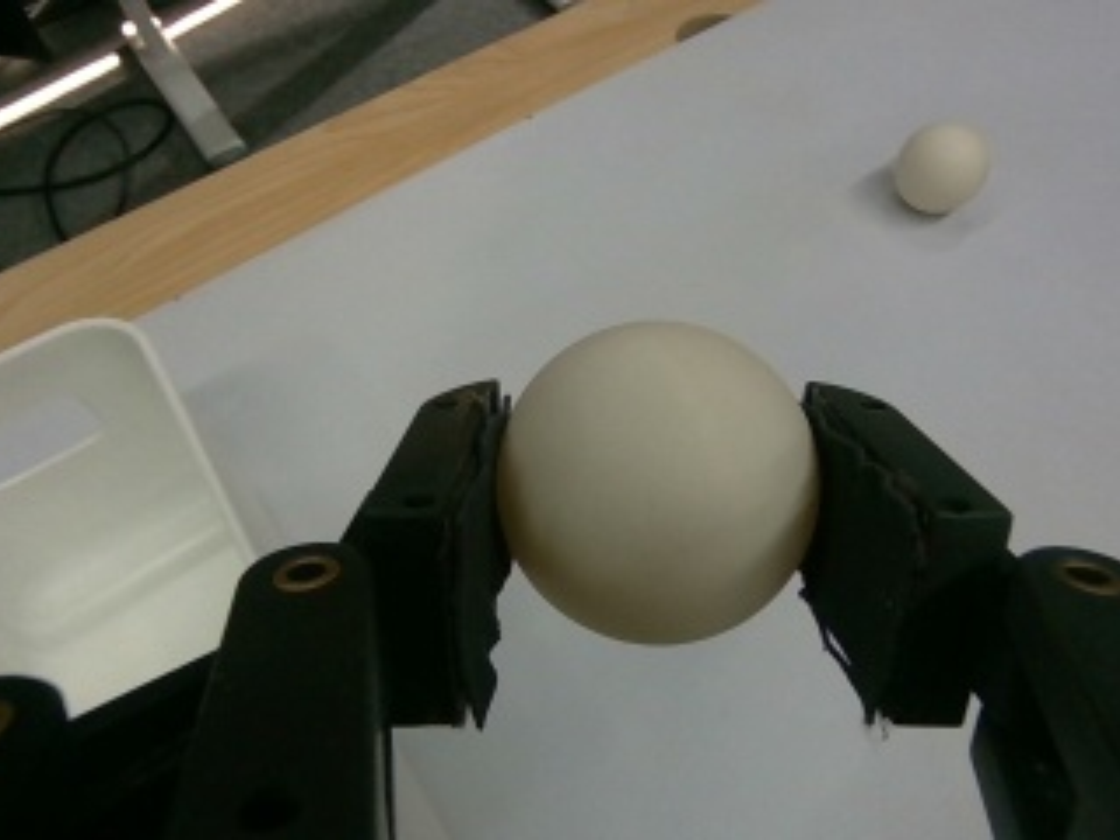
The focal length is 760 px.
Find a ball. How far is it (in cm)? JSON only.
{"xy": [943, 162], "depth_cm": 33.4}
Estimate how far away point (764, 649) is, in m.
0.26
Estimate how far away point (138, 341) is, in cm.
21.5
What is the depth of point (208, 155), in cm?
131.9
